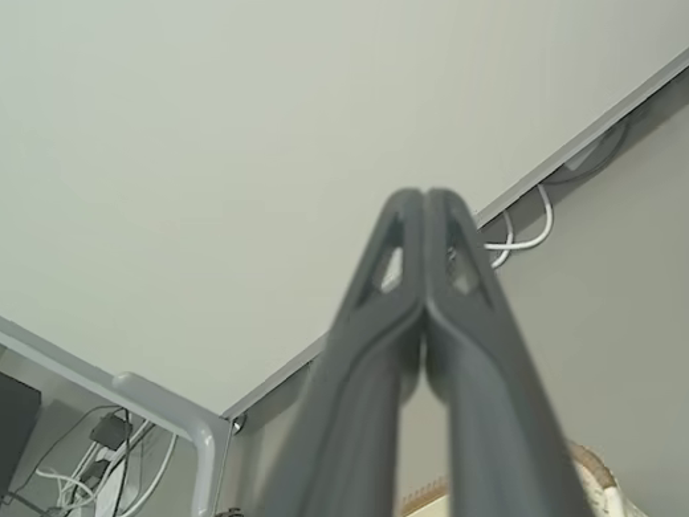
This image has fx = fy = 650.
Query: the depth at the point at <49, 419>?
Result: 2.084 meters, roughly.
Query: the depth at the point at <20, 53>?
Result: 0.698 meters, roughly.
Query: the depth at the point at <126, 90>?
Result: 0.723 meters, roughly.
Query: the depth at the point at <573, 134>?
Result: 0.752 meters, roughly.
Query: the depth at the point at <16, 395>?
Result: 2.231 meters, roughly.
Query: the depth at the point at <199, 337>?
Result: 0.967 meters, roughly.
